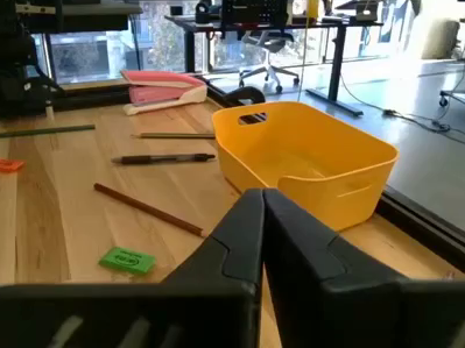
gripper to the dark red-brown pencil: go left or go right? Tell me briefly. Answer: Left, no doubt.
Quick check: fingertips to the dark red-brown pencil, along the approach axis, how far? Tell me briefly. Answer: Looks like 0.310 m.
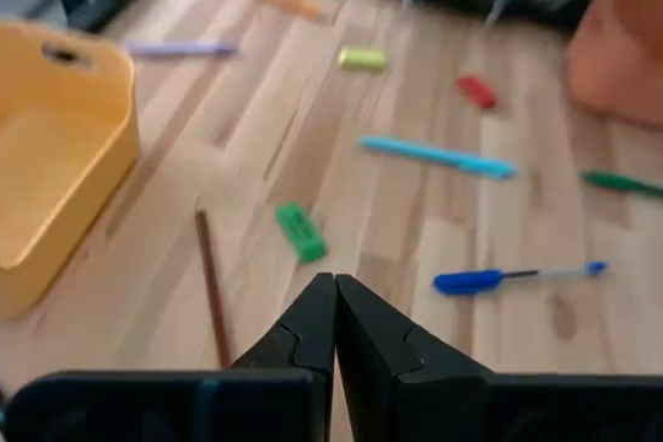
gripper to the reddish-brown pencil: go left or go right? Tell me briefly. Answer: Left, no doubt.
Quick check: fingertips to the green eraser at (306, 240), along the approach axis, how far? Tell me briefly. Answer: Looks like 0.176 m.
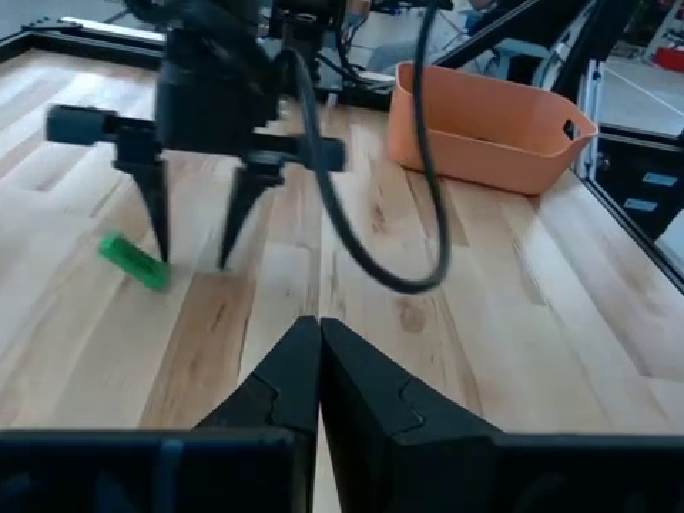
gripper to the green eraser: go left or go right? Tell me briefly. Answer: Left, no doubt.
Quick check: fingertips to the green eraser, along the approach axis, how far? Tell me briefly. Answer: Looks like 0.186 m.
